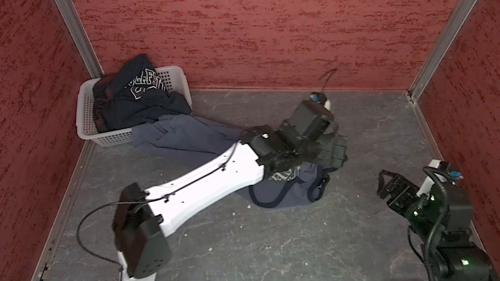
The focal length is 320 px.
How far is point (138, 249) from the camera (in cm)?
44.9
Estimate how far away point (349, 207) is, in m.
0.94
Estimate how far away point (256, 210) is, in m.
0.93
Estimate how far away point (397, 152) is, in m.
1.07
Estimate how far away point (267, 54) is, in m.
1.13
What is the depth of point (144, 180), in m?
0.99
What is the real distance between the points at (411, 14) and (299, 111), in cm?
71.4
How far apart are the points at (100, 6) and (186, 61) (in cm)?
32.1
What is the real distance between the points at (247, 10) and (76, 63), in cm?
59.4
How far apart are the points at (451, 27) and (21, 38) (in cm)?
124.2
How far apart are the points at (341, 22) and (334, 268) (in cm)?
72.9
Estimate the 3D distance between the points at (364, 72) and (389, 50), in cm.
11.9
